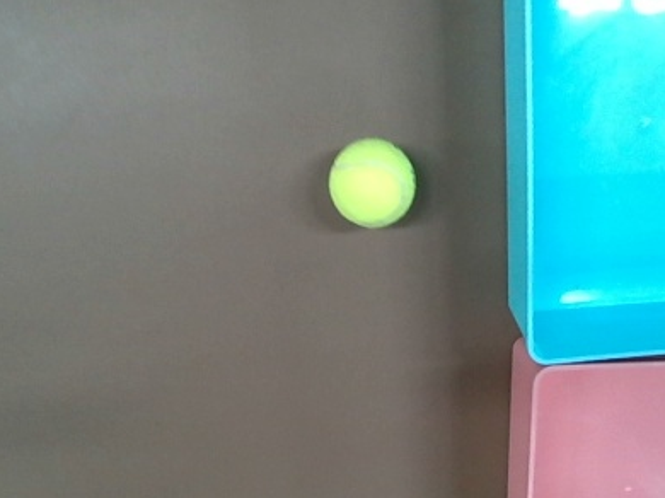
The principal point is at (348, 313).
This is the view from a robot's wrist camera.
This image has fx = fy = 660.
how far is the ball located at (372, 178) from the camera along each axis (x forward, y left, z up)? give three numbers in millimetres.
482, -17, 98

